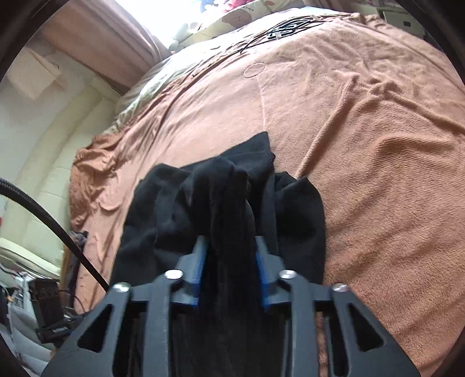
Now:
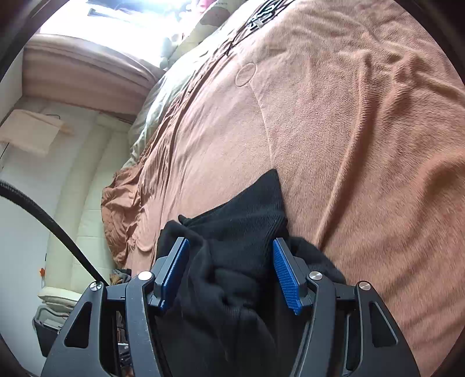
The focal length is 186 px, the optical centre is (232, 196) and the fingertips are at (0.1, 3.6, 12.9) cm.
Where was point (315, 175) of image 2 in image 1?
[298, 138]
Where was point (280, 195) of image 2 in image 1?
[268, 148]
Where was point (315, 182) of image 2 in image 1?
[298, 142]
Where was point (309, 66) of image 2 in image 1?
[309, 74]
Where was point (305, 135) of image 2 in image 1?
[294, 115]
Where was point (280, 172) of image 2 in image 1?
[271, 134]
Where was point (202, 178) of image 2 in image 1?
[192, 141]
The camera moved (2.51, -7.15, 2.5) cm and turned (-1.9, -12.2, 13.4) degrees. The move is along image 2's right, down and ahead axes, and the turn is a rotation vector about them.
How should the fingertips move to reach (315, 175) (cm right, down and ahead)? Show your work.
Same point in image 1: (298, 138)
Lens distortion: too large to triangulate
Depth: about 13.9 cm
Right of the camera: about 6.7 cm
Down from the camera: about -1.7 cm
Offset = (right, down, depth) - fingertips = (6.7, -1.7, 13.9) - (0.1, 3.6, 12.9) = (6.6, -5.3, 1.0) cm
Between the fingers? no
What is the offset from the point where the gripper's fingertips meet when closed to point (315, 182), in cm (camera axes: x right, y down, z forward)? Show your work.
Same point in image 1: (298, 142)
Lens distortion: too large to triangulate
Depth: about 13.7 cm
Right of the camera: about 6.6 cm
Down from the camera: about -1.1 cm
Offset = (right, down, depth) - fingertips = (6.6, -1.1, 13.7) - (0.1, 3.6, 12.9) = (6.5, -4.7, 0.8) cm
Between the fingers? no
